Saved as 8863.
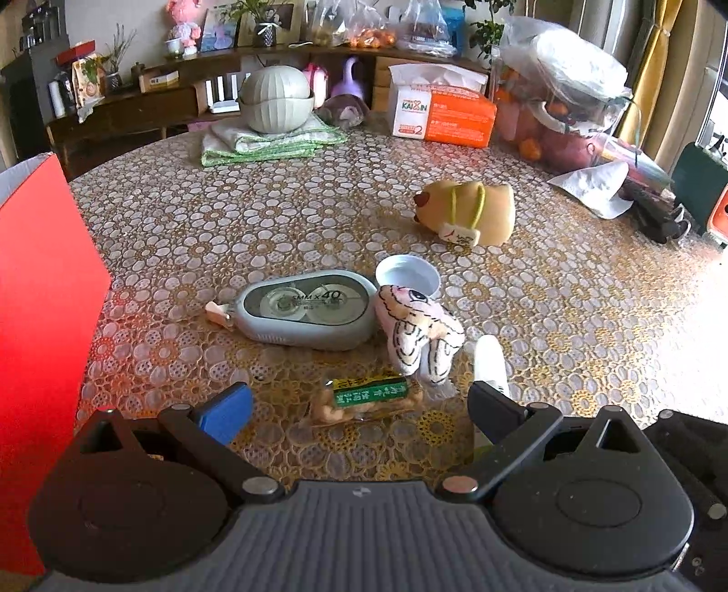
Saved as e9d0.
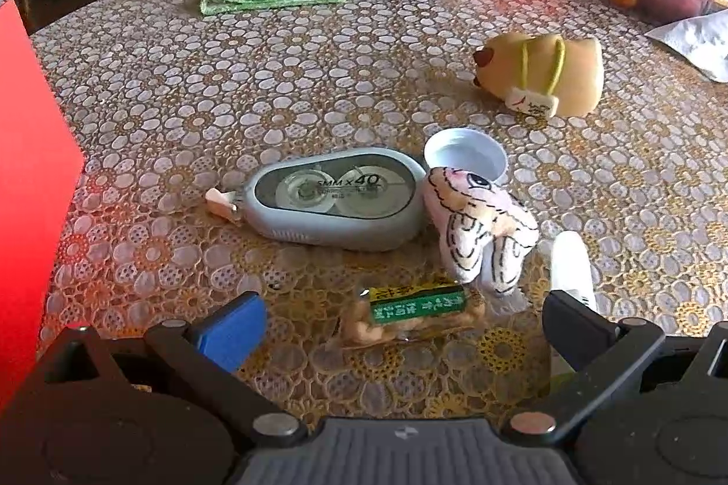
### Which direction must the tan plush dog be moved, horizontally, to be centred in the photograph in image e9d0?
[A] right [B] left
B

